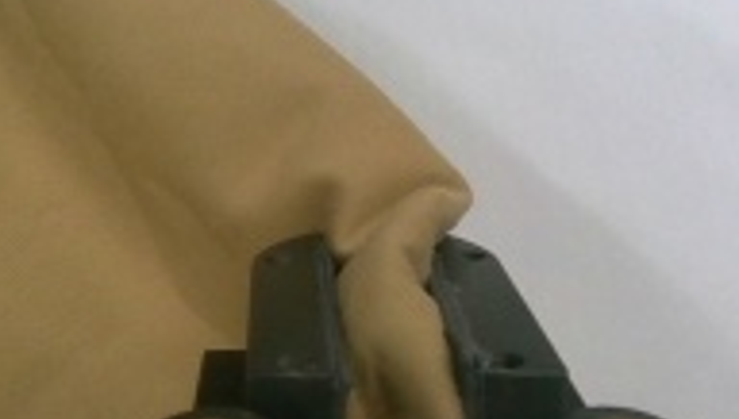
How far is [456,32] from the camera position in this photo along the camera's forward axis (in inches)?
8.72

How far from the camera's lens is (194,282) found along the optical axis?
0.125 meters

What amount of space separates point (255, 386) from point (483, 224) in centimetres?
12.2

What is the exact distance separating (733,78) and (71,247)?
160 millimetres

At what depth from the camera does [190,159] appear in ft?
0.385

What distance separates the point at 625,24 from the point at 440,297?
0.153 m

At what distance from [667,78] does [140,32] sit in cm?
13.6

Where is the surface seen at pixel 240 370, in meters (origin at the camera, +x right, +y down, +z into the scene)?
(-0.013, 0.016, 0.080)

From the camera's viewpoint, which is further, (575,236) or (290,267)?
(575,236)

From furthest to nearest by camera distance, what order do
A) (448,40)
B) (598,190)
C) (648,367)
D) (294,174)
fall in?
(448,40) > (598,190) > (648,367) > (294,174)

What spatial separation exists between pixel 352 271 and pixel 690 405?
0.099 meters

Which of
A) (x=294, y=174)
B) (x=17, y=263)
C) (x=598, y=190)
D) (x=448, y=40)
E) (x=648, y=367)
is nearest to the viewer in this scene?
(x=294, y=174)

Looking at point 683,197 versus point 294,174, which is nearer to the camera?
point 294,174

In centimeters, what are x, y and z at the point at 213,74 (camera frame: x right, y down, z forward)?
(-2.2, -1.9, 11.8)

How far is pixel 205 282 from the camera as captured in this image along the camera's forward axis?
0.123 m

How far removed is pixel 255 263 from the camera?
9.6 cm

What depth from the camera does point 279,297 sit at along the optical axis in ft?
0.286

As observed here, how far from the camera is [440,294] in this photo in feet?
0.301

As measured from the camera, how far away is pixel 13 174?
14.6cm

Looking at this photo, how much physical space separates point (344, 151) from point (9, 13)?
92mm

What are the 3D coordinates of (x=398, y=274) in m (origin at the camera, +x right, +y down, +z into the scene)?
(0.003, 0.007, 0.093)

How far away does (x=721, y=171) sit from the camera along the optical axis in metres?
0.196

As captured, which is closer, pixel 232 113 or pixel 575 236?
pixel 232 113
